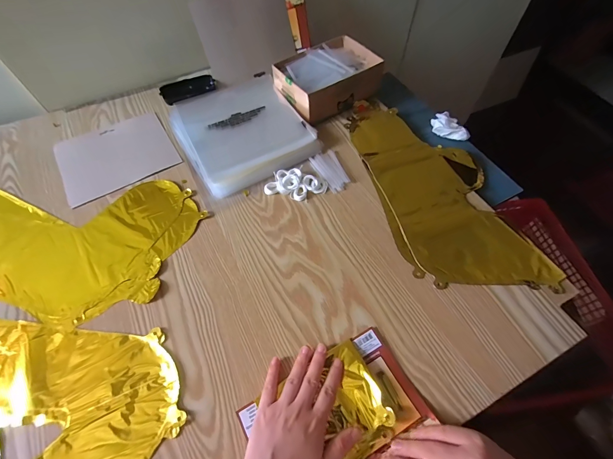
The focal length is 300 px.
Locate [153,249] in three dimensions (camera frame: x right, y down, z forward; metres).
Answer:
(-0.235, 0.031, 0.467)

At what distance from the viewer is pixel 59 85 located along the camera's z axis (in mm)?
635

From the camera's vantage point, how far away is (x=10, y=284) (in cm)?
44.3

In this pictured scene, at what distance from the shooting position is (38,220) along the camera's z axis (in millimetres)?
499

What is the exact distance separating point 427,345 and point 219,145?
46.3 centimetres

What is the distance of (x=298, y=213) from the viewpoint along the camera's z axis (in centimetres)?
49.6

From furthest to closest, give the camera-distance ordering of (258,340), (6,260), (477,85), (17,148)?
(477,85) > (17,148) > (6,260) > (258,340)

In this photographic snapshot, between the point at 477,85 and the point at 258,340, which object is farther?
the point at 477,85

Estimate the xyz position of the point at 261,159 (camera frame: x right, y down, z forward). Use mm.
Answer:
(-81, -125, 540)

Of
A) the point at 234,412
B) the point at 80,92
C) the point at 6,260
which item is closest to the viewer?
the point at 234,412

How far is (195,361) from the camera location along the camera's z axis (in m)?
0.382

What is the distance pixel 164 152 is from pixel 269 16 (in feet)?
1.215

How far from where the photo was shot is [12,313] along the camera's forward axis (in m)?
0.420

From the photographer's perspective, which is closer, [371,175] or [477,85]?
[371,175]

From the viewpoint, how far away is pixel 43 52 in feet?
1.976

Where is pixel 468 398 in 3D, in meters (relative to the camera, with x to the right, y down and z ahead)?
(0.190, 0.198, 0.355)

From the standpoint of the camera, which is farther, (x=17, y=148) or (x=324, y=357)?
(x=17, y=148)

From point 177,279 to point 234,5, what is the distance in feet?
1.822

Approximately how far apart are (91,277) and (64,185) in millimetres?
209

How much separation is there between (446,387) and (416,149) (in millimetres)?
394

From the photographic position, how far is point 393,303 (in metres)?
0.416

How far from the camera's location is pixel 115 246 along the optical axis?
0.476m

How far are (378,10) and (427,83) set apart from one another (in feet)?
2.634
